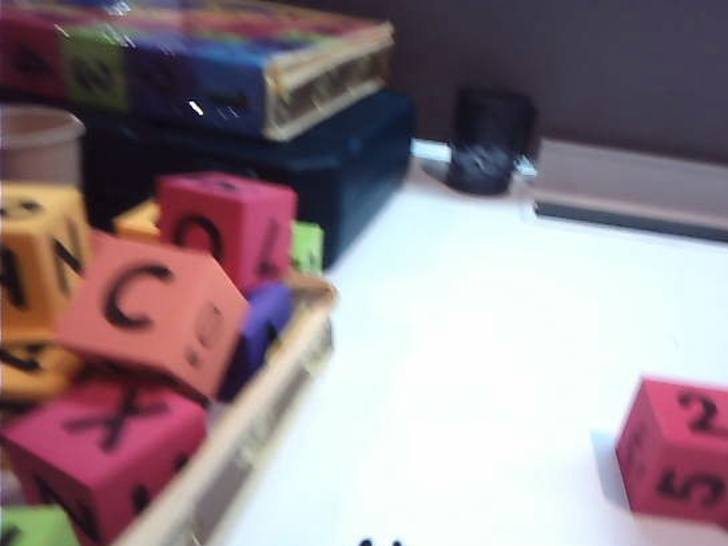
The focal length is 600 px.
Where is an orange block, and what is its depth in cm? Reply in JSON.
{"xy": [155, 307], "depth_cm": 24.5}
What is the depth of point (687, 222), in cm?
66.0
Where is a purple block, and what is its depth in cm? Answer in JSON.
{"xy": [271, 306], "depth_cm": 31.5}
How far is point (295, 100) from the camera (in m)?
0.442
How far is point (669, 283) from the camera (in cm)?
52.5
